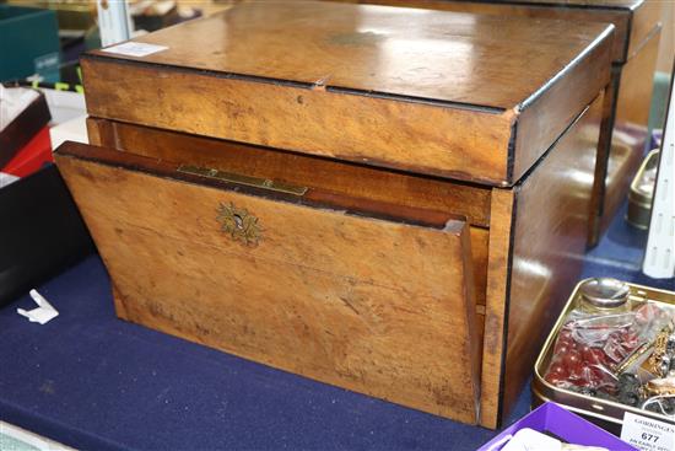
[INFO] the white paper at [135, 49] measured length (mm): 49
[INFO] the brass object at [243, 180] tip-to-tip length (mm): 91
